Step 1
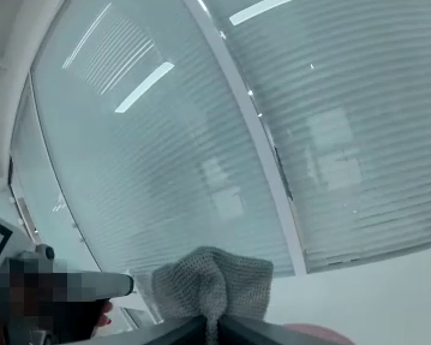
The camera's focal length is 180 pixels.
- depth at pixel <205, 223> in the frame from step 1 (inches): 21.1
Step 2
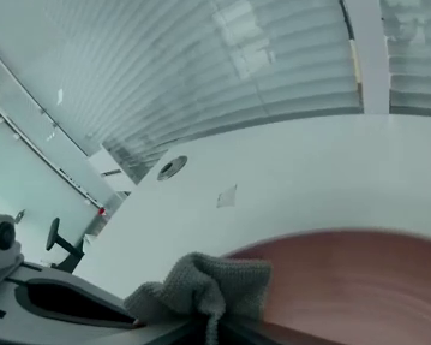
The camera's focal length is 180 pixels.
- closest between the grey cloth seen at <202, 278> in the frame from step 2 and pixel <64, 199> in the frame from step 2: grey cloth seen at <202, 278> in the frame from step 2
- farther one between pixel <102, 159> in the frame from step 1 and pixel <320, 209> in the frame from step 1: pixel <102, 159> in the frame from step 1
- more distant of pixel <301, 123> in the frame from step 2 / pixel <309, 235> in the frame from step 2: pixel <301, 123> in the frame from step 2
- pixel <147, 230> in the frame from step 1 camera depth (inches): 25.2
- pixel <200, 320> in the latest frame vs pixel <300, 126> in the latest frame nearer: pixel <200, 320> in the latest frame
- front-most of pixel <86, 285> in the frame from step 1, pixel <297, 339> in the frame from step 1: pixel <297, 339> in the frame from step 1
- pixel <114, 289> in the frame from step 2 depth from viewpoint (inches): 6.6
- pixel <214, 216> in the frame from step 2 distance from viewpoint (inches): 7.1
